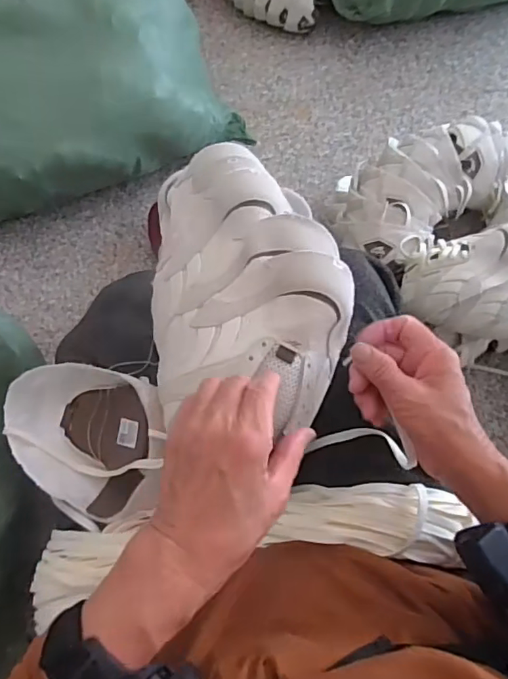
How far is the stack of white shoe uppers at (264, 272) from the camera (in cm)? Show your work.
Opposite edges: (275, 181), (275, 435)
True size ≈ 22.9 cm
Apparent size = 435 − 181 = 254 px
Focal length ≈ 510 px
Distance = focal length × true size / apparent size = 510 × 22.9 / 254 = 46.0 cm
